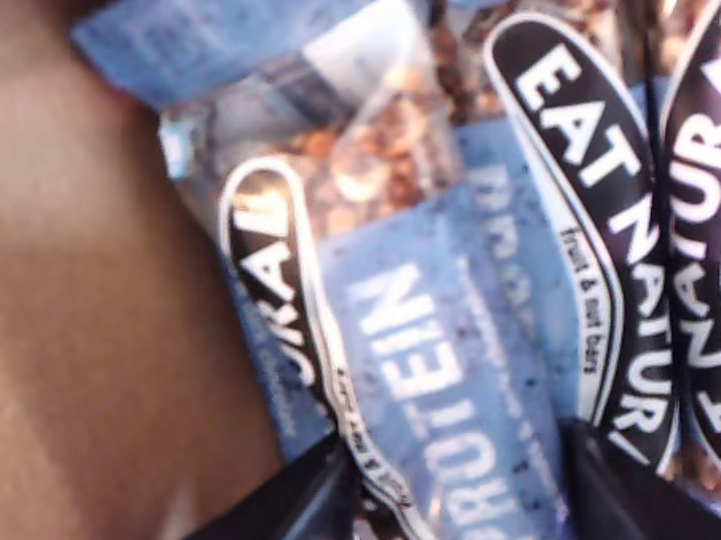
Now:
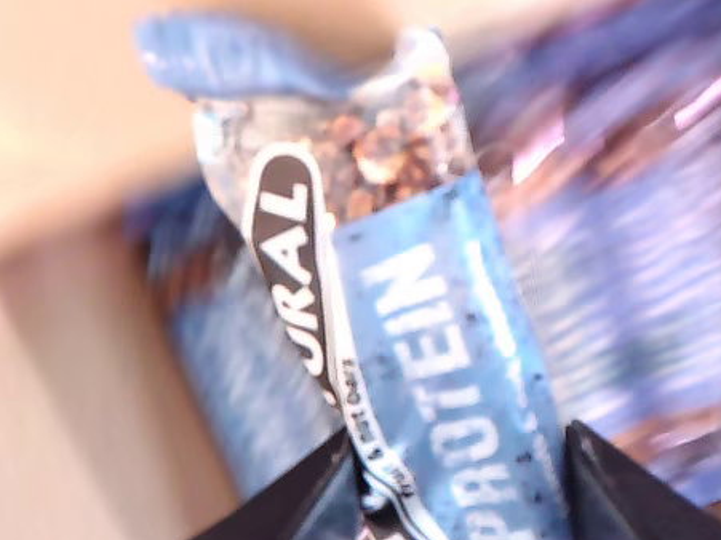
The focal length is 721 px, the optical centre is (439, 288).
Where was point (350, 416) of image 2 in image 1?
moved
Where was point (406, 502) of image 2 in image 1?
moved
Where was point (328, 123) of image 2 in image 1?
moved
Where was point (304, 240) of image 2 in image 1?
moved
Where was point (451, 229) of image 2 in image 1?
moved
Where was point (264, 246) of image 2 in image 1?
moved
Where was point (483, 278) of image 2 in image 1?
moved
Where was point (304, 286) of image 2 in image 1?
moved
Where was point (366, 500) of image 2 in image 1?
moved
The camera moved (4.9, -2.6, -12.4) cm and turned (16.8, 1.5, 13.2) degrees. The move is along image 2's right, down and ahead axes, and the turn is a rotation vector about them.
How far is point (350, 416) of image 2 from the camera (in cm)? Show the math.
Match in image 1: it moved, so can't triangulate
Depth by eye ~ 11.4 cm
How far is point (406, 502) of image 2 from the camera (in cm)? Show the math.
Match in image 1: it moved, so can't triangulate
Depth by eye ~ 11.8 cm
